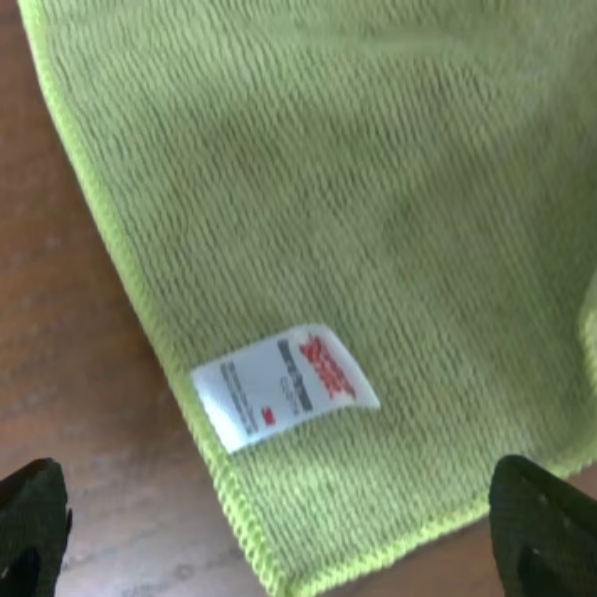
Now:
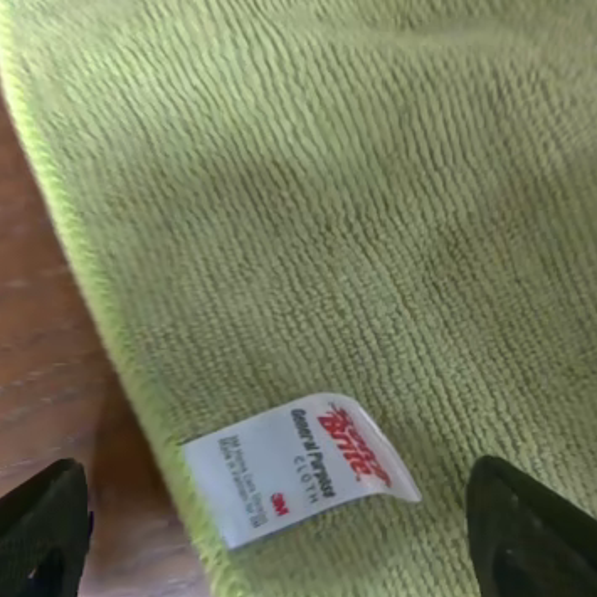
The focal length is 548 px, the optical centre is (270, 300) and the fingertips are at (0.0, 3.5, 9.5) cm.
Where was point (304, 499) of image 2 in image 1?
[288, 412]
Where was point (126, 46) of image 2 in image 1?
[144, 48]
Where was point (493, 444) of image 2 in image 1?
[438, 367]
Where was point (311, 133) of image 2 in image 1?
[292, 118]
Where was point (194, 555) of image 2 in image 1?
[200, 457]
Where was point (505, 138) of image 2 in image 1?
[445, 123]
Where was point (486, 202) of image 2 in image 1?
[432, 174]
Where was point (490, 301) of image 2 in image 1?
[435, 254]
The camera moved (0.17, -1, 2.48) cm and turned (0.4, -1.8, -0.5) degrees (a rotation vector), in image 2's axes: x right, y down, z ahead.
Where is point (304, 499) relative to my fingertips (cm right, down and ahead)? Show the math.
Same point in image 1: (288, 412)
Lens distortion: small
Without the rotation = (288, 412) rotated by (-0.4, 1.8, 0.5) degrees = (304, 416)
Parallax in y = 416 - 499 = -83 px
Pixels from centre = 416 - 300 = 116 px
Depth = (focal length * move down - pixels from centre * move ahead) / parallax = (548 * (-1) - 116 * 2.48) / (-83) = (-548 - 287.68) / (-83) = -835.68 / (-83) = 10.1 cm
Right of the camera = (x - centre x) * depth / focal length = (304 - 270) * 10.1 / 548 = 0.6 cm
Down from the camera = (y - centre y) * depth / focal length = (499 - 300) * 10.1 / 548 = 3.7 cm
From the fingertips = (right, down, depth) - fingertips = (0.6, 3.7, 10.1) - (0.0, 3.5, 9.5) = (0.6, 0.2, 0.6) cm
Would closing now pinch that exact spot? yes
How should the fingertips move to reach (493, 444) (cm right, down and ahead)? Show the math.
Same point in image 1: (438, 367)
Lens distortion: small
Without the rotation = (438, 367) rotated by (-0.4, 1.8, 0.5) degrees = (457, 373)
Parallax in y = 373 - 444 = -71 px
Pixels from centre = 373 - 300 = 73 px
Depth = (focal length * move down - pixels from centre * move ahead) / parallax = (548 * (-1) - 73 * 2.48) / (-71) = (-548 - 181.04) / (-71) = -729.04 / (-71) = 10.3 cm
Right of the camera = (x - centre x) * depth / focal length = (493 - 270) * 10.3 / 548 = 4.2 cm
Down from the camera = (y - centre y) * depth / focal length = (444 - 300) * 10.3 / 548 = 2.7 cm
From the fingertips = (right, down, depth) - fingertips = (4.2, 2.7, 10.3) - (0.0, 3.5, 9.5) = (4.2, -0.8, 0.8) cm
Would closing now pinch that exact spot? maybe
